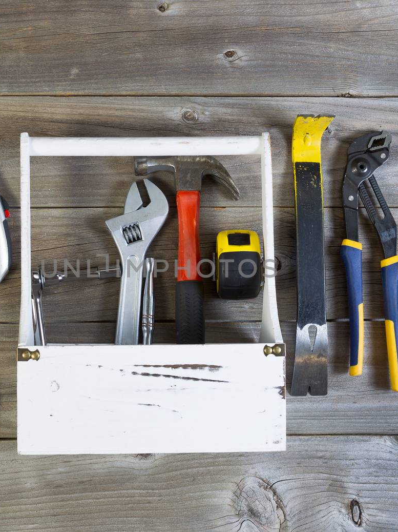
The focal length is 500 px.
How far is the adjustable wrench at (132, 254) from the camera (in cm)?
81.7
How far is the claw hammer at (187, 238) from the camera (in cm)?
80.1
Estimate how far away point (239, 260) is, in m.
0.77
